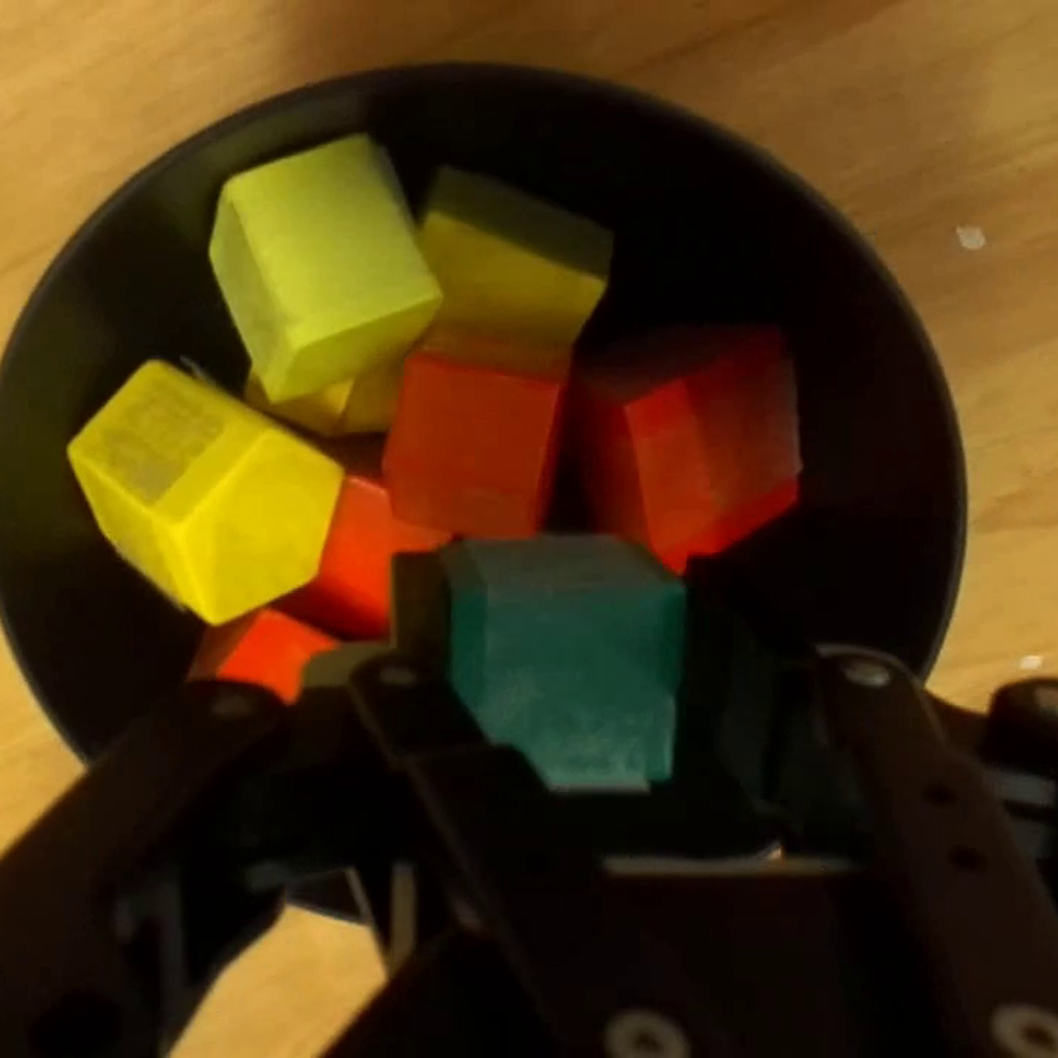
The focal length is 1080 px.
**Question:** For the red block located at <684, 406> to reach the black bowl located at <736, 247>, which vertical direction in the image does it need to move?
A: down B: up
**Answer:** B

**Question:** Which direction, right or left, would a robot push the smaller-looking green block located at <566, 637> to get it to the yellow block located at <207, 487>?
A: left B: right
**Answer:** A

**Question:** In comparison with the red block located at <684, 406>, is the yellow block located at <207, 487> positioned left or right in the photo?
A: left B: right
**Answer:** A

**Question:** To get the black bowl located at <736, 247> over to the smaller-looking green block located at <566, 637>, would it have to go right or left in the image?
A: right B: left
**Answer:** B

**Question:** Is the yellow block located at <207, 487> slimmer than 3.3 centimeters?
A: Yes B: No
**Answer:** B

